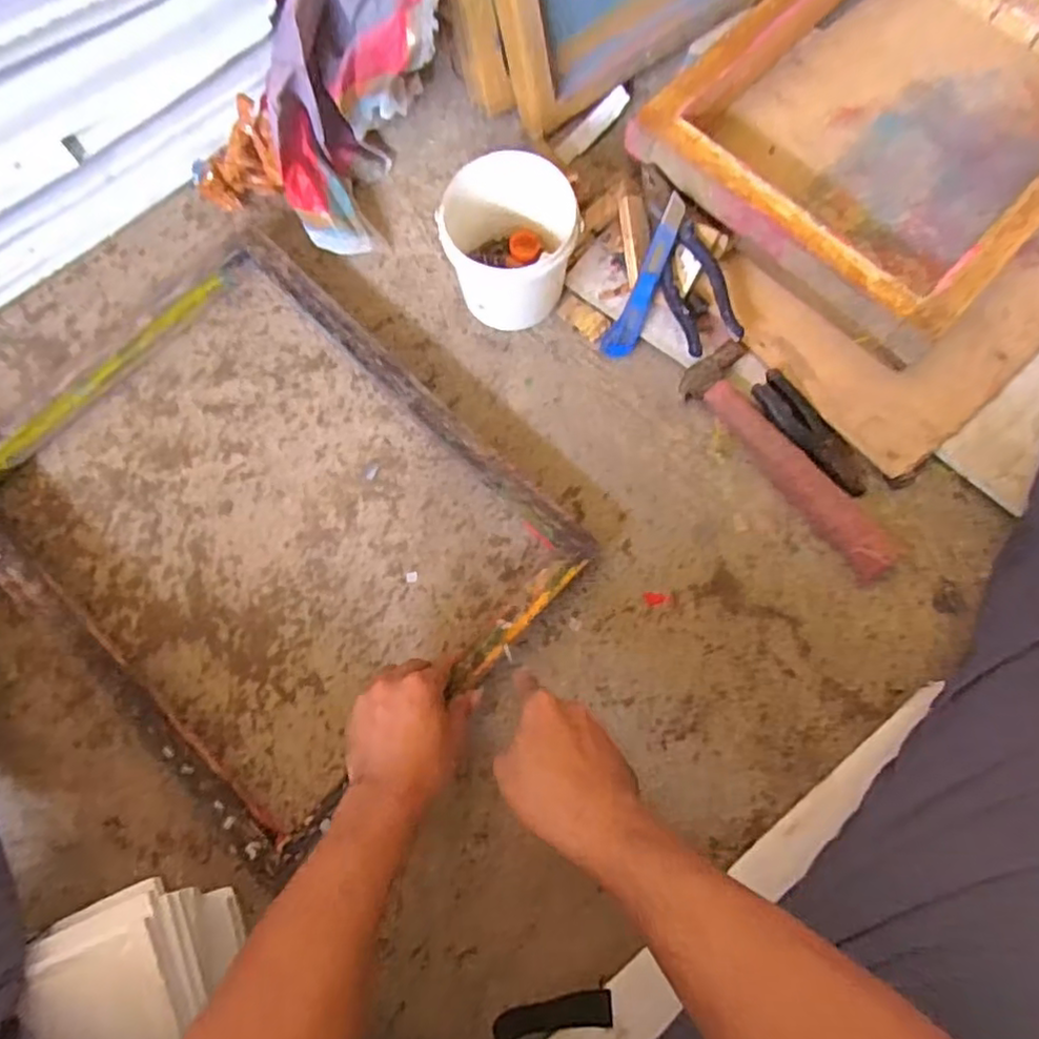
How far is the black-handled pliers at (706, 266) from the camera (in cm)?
68.5
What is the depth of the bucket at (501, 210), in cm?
66.8
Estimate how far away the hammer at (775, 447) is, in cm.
66.0
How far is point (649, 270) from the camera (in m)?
0.688
